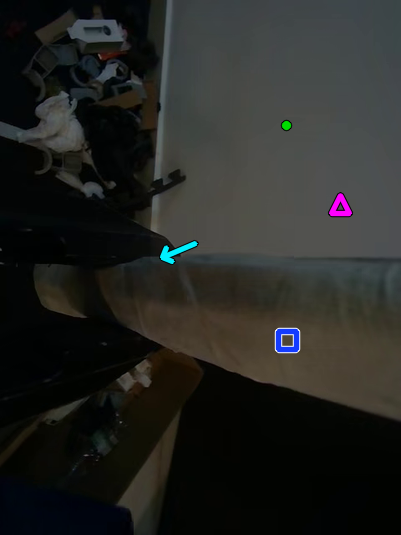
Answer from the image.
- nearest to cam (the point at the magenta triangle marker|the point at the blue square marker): point at the blue square marker
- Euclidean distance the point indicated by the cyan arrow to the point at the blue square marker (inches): 1.1
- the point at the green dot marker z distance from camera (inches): 17.0
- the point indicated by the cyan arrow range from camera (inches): 2.7
